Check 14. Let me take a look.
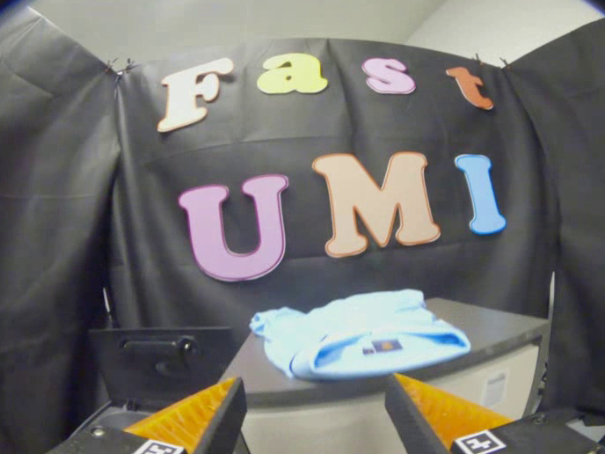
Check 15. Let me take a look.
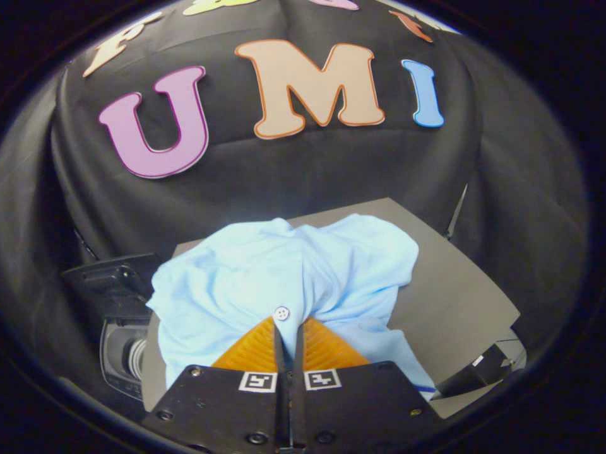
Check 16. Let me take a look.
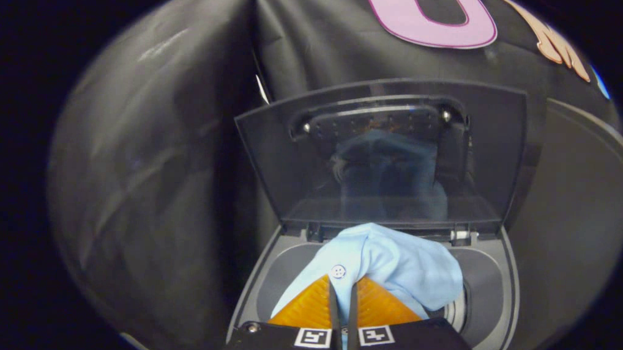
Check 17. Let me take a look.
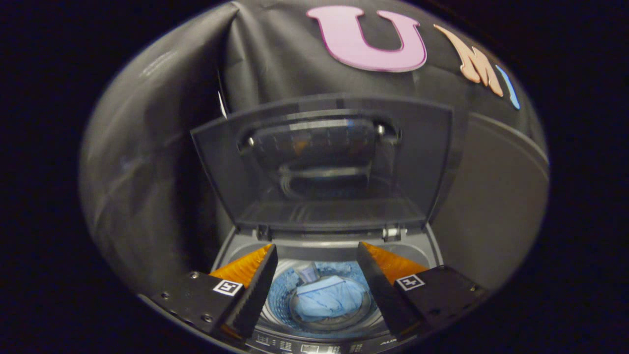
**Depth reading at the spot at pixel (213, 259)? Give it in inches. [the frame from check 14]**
Estimated at 28.8 inches.

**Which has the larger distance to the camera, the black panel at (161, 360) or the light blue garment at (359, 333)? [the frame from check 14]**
The black panel is more distant.

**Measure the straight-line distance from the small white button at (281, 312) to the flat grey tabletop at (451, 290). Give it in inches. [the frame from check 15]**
Roughly 7.0 inches.

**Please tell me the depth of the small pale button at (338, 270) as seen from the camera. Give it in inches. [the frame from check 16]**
It's 4.7 inches away.

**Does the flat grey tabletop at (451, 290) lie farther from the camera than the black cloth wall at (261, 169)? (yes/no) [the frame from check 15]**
No.

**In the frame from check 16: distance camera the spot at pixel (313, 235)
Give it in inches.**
I'd estimate 12.5 inches.

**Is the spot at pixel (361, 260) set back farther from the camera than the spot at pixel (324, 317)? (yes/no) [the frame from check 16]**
Yes.

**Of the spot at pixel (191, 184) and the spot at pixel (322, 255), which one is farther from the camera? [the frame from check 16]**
The spot at pixel (191, 184) is further.

